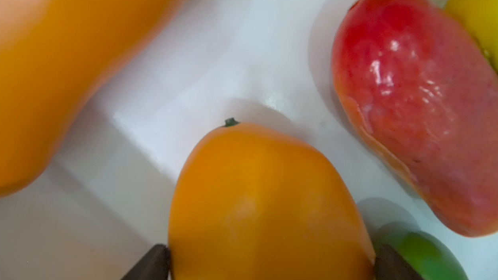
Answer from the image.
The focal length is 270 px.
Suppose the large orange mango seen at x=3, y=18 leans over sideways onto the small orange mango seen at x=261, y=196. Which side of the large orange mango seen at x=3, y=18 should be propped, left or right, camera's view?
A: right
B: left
A: right
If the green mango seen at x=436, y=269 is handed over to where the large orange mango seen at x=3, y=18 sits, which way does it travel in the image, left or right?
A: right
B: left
B: left
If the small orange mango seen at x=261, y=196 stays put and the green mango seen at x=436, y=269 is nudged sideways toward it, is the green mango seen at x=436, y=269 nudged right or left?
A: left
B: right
A: left
